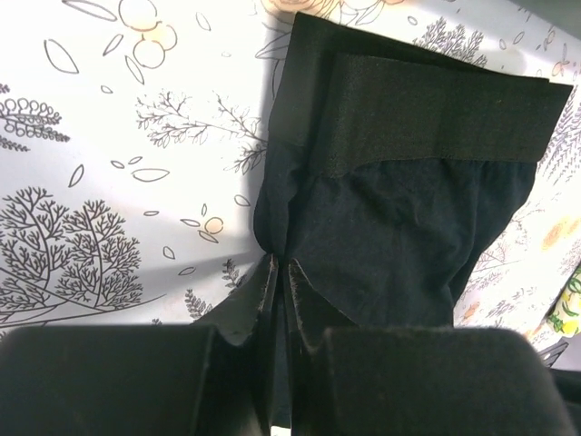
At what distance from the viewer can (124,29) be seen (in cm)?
9.2

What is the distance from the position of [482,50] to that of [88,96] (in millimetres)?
169

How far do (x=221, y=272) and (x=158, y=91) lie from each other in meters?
0.08

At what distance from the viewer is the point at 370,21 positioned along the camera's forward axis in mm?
128

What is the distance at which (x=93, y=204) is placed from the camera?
109mm

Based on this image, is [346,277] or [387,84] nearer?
[387,84]

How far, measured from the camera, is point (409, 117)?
0.467 ft

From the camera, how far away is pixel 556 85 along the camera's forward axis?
16.5cm

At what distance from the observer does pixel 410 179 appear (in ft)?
0.55

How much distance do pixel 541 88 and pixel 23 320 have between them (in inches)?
9.07

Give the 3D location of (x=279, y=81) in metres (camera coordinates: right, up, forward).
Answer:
(-0.001, 0.048, 0.121)

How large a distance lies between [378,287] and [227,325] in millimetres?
140

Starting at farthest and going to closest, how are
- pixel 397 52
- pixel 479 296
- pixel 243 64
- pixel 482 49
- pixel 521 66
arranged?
1. pixel 479 296
2. pixel 521 66
3. pixel 482 49
4. pixel 397 52
5. pixel 243 64

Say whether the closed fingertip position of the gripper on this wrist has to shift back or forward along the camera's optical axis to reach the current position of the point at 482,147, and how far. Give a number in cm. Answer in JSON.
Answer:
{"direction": "forward", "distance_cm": 2.0}

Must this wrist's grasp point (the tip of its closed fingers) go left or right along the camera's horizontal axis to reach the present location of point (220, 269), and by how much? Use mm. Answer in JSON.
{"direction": "left", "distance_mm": 25}

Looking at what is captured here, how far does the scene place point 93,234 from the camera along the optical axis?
0.11 meters

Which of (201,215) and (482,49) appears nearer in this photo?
(201,215)

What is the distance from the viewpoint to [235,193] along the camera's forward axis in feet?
0.44

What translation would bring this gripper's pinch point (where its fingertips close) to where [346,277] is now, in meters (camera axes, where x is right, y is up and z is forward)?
(0.033, -0.011, 0.032)

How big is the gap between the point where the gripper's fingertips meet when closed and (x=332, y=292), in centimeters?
4.6

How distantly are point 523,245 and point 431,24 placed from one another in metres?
0.25

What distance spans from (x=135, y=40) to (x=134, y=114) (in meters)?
0.02

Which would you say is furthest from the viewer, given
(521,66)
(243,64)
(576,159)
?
(576,159)

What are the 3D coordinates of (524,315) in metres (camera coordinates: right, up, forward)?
(0.296, -0.116, 0.433)

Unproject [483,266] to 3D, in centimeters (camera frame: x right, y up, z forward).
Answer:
(16.5, -3.7, 29.1)

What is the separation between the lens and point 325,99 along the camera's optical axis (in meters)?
0.12

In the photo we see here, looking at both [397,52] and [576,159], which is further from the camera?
[576,159]
